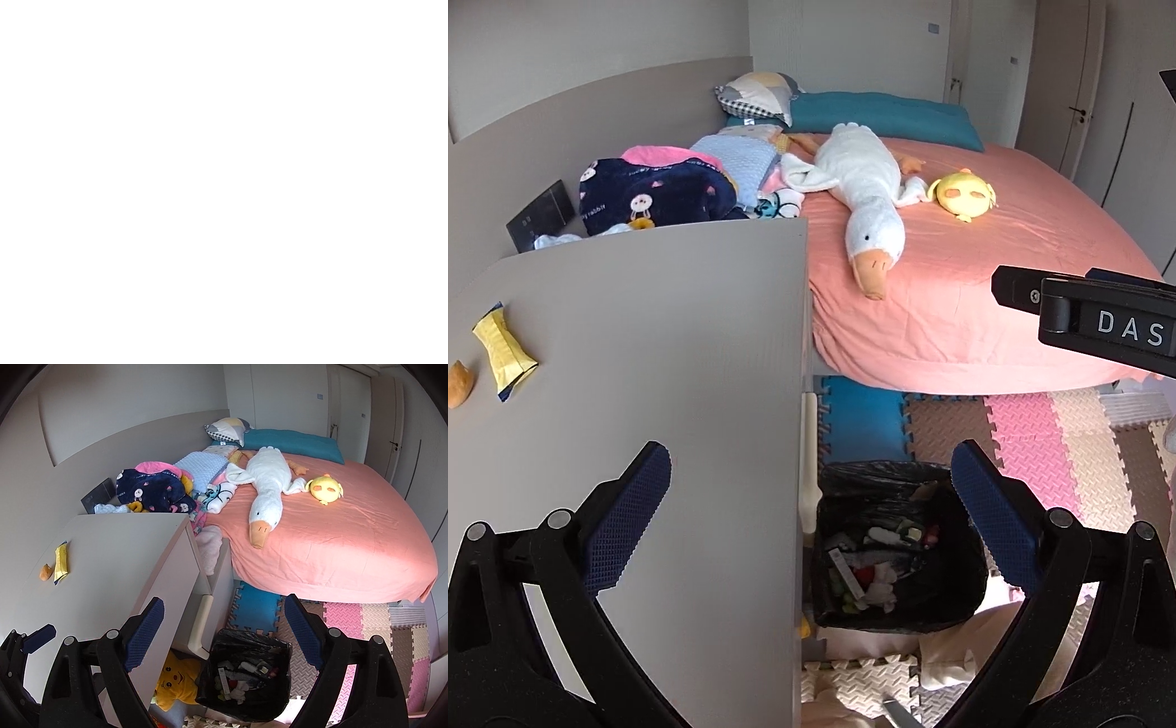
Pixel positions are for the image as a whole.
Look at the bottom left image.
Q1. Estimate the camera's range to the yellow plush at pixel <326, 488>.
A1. approximately 0.763 metres

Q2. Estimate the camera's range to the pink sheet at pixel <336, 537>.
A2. approximately 0.643 metres

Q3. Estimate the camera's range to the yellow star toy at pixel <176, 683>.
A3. approximately 0.612 metres

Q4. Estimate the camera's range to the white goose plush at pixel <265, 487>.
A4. approximately 0.765 metres

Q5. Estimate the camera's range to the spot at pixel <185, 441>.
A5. approximately 1.097 metres

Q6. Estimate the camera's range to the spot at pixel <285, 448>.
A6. approximately 1.382 metres

